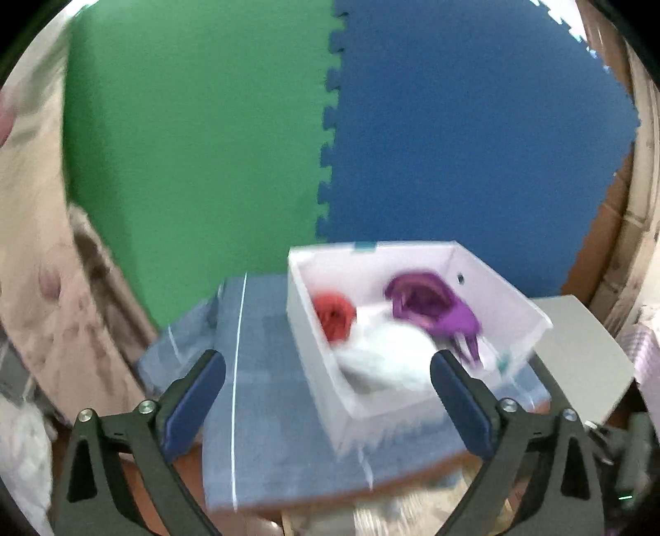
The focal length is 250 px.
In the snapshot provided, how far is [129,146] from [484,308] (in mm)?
743

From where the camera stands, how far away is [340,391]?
162mm

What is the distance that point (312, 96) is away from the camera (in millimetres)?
360

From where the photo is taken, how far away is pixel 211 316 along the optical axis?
475 mm

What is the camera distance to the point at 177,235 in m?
0.477

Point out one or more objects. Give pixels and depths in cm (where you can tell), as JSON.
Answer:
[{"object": "white box", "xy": [314, 371]}, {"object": "blue cloth", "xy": [272, 412], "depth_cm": 25.1}]

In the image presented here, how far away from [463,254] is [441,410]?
277mm

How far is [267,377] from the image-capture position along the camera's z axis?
0.960 ft

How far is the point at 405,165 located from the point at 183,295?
57.0 cm

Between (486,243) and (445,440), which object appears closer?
(445,440)

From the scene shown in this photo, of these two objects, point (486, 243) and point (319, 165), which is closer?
point (319, 165)

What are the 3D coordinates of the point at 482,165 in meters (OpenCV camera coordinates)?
(0.345, -0.256, 0.448)

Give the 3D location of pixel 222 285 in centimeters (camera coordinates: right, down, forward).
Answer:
(-20.7, 1.0, 47.0)

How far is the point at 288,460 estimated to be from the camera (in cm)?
20.2

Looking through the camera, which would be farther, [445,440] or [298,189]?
[298,189]

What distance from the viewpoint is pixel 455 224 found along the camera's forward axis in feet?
1.753

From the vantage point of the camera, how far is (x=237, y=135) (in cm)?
39.1

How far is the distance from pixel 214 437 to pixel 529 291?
0.954 meters
